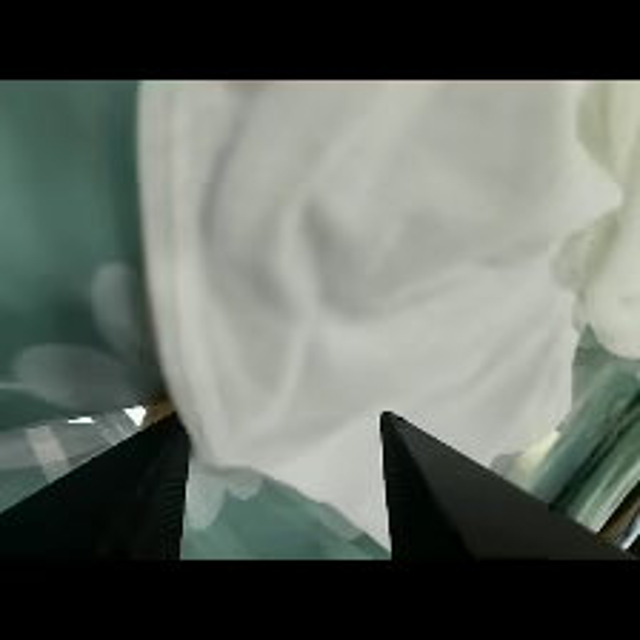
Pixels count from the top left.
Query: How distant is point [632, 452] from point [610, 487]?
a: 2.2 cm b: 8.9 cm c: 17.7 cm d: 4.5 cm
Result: d
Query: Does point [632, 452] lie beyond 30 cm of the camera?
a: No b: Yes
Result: b
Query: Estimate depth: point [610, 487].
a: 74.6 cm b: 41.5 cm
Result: a
